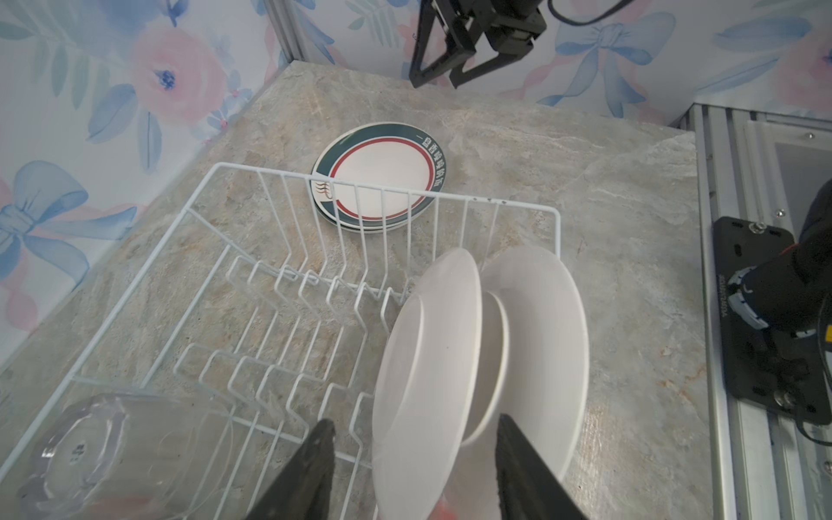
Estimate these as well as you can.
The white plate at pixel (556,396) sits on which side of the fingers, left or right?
Right
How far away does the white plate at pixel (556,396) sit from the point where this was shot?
0.138 m
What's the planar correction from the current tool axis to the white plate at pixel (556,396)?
Right 0.071 m and down 0.025 m
